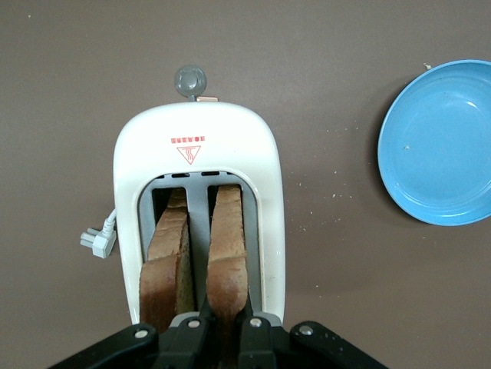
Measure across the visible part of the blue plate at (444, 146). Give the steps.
Actual span ≈ 18.9 cm
Edges: (434, 68), (434, 224)
Span in the image = 224 - 68 = 156 px
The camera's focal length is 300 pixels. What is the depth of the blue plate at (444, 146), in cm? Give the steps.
Distance from the camera = focal length × actual span / span in the image = 300 × 18.9 / 156 = 36.3 cm
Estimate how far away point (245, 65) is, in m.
0.36
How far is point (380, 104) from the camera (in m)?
0.37
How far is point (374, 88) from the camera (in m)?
0.37
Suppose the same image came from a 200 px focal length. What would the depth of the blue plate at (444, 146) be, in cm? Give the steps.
Distance from the camera = focal length × actual span / span in the image = 200 × 18.9 / 156 = 24.2 cm
